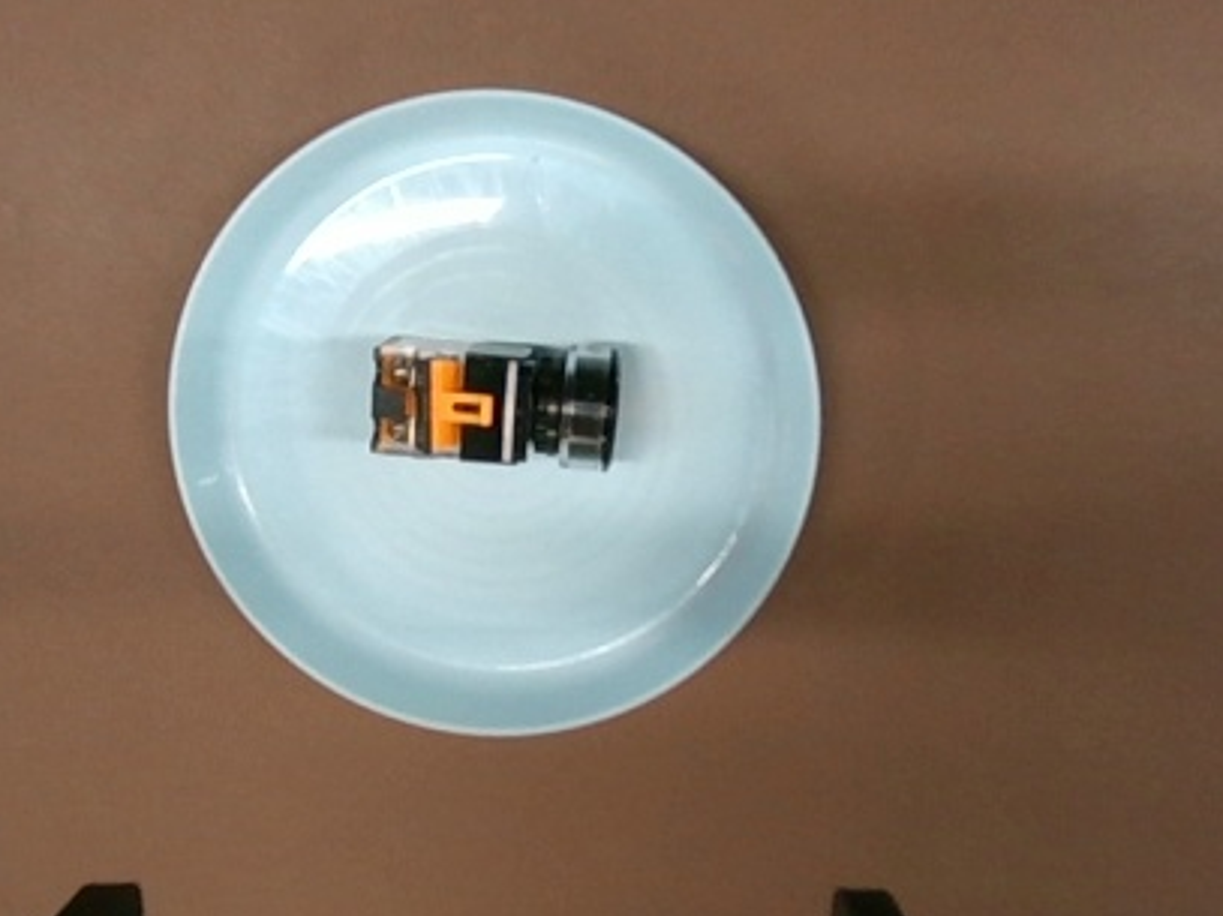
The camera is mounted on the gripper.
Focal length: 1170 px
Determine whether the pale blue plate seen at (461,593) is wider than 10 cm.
Yes.
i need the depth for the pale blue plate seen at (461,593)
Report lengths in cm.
36.0
